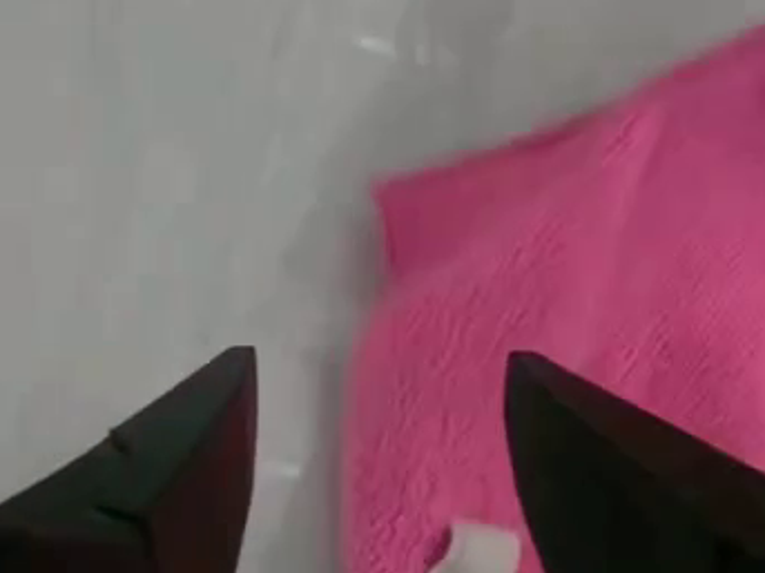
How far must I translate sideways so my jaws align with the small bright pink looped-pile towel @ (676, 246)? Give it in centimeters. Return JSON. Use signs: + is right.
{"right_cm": 9.6}

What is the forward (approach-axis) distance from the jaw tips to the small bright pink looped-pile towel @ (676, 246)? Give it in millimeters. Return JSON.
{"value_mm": 108}

